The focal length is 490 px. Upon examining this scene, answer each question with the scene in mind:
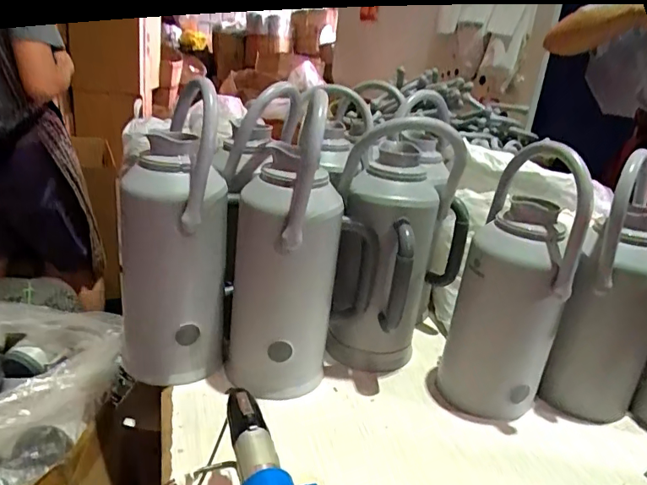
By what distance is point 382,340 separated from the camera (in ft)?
2.73

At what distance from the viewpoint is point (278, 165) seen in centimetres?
70.8

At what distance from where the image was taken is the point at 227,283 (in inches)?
34.27

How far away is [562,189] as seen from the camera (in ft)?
3.05

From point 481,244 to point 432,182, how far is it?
18.4cm

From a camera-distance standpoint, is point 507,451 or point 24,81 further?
point 24,81

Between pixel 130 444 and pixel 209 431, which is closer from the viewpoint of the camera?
pixel 209 431

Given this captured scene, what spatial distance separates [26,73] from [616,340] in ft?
4.41

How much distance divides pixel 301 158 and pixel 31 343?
753 mm

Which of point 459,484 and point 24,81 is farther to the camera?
point 24,81

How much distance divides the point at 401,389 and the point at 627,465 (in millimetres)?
347

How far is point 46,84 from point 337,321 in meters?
0.94

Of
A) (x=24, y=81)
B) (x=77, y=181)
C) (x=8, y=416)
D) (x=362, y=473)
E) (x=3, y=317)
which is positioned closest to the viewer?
(x=362, y=473)

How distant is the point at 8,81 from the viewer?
1221mm

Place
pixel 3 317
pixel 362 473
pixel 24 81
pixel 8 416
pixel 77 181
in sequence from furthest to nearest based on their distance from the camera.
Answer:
pixel 77 181, pixel 24 81, pixel 3 317, pixel 8 416, pixel 362 473

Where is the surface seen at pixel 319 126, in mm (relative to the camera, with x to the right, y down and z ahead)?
(-5, -153, 648)

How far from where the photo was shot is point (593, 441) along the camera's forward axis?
780 millimetres

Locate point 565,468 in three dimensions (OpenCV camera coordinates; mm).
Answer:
(354, 331, 722)

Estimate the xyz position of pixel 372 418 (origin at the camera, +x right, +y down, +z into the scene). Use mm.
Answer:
(75, 273, 764)

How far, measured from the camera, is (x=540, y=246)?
714 mm

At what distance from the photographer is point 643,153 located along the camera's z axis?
2.353 feet

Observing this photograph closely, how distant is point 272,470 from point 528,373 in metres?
0.48

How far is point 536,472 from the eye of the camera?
70.9 cm
